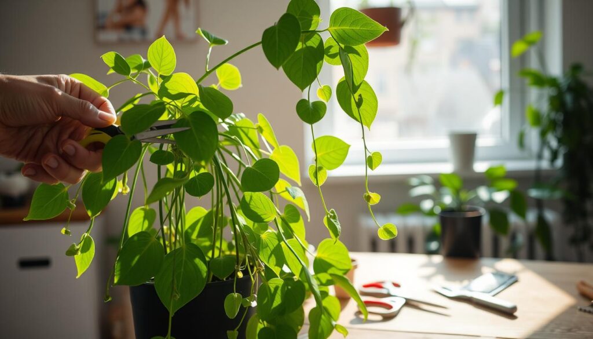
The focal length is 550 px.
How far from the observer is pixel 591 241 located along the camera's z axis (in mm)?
2426

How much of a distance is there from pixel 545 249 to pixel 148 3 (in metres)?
2.04

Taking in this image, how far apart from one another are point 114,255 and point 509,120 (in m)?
2.04

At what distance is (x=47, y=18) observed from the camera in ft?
8.17

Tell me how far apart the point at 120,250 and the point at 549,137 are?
2489 millimetres

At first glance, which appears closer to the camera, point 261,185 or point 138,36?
point 261,185

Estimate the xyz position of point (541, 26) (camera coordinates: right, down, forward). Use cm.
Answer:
(121, -71, 271)

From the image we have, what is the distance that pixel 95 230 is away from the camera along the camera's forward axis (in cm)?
231

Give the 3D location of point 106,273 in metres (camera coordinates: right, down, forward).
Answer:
(-0.89, 0.49, 2.57)

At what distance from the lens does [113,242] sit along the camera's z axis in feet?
8.09

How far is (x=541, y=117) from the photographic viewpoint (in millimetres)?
2367

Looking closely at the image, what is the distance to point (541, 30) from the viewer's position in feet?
8.89

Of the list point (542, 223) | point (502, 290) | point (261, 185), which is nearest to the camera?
point (261, 185)

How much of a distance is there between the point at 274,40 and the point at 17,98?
440mm

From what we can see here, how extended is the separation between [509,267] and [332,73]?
1.63 meters

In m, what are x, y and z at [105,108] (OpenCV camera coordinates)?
(-0.28, -0.09, 0.80)

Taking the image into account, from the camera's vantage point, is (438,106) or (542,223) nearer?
(542,223)

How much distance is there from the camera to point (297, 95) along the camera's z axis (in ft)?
8.33

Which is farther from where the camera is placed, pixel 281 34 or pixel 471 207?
pixel 471 207

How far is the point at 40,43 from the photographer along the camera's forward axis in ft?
8.19

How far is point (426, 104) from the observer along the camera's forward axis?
2.81 metres

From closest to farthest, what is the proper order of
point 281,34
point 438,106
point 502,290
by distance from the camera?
point 281,34 → point 502,290 → point 438,106

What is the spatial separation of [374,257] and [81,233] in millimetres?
1246
